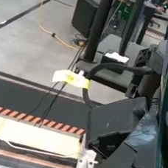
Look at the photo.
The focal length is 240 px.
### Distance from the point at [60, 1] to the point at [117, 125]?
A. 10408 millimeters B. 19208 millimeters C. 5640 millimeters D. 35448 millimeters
C

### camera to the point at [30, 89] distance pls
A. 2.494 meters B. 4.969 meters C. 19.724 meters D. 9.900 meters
A

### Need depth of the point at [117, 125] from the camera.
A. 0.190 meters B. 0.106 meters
A

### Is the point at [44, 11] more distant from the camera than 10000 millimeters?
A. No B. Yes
A

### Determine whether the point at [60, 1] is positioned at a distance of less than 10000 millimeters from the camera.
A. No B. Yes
B

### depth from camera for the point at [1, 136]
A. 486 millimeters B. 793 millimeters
B

